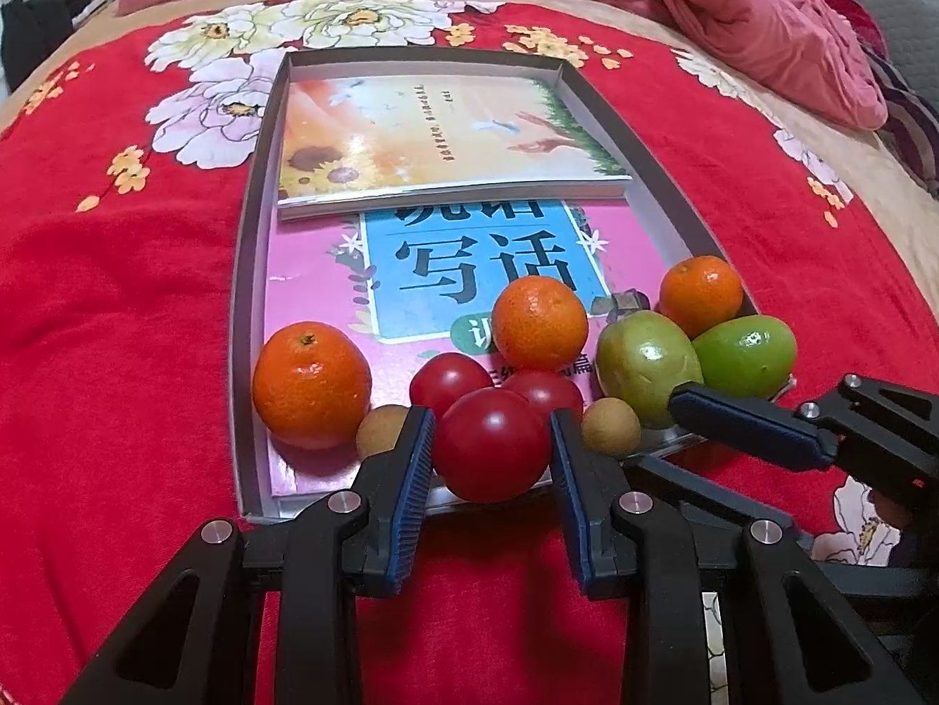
If the green pear-like fruit located at [646, 354] were shoved straight toward the sunflower book, which way would it slide in the camera's view, right or left?
Left.

If the sunflower book and the red tomato located at [490, 440] were lined up directly in front of the lens without changing how far each is from it, which would be at least partly hidden, the sunflower book or the red tomato located at [490, 440]?
The sunflower book.

To crop the sunflower book out of the photo while keeping the red tomato located at [490, 440], which edge should you trim from: top or bottom?
Top.

Assuming they are the same real size, which would fill less of this camera's frame, the red tomato located at [490, 440] or the sunflower book?
The sunflower book.

If you extend the line from the green pear-like fruit located at [646, 354] through the sunflower book beyond the sunflower book, does it keep heading left or right horizontally?
Left.

